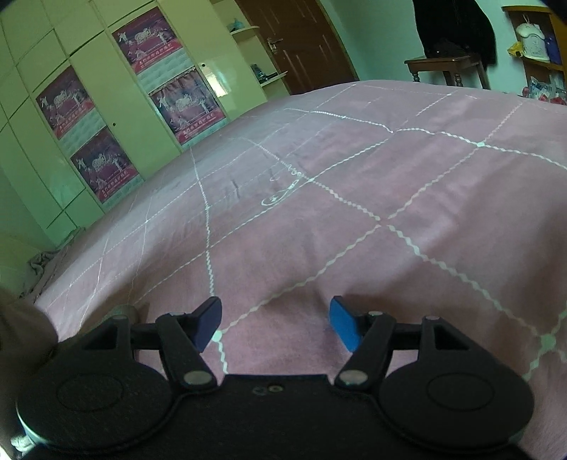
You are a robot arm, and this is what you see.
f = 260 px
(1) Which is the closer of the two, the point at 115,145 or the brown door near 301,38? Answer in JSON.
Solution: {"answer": "point at 115,145"}
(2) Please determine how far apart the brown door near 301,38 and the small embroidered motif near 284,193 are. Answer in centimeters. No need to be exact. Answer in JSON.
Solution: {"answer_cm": 288}
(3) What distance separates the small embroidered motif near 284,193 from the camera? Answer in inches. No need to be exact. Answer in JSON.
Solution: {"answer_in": 13}
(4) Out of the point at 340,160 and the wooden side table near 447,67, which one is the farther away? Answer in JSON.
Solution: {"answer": "wooden side table near 447,67"}
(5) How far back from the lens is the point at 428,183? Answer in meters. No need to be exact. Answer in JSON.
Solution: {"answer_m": 0.21}
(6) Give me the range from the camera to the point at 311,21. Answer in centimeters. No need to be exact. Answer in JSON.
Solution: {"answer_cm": 217}
